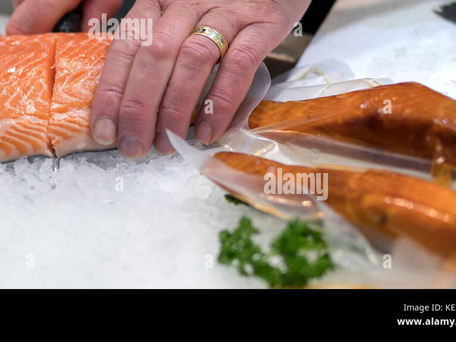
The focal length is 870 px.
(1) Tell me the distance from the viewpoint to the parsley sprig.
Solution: about 525 millimetres
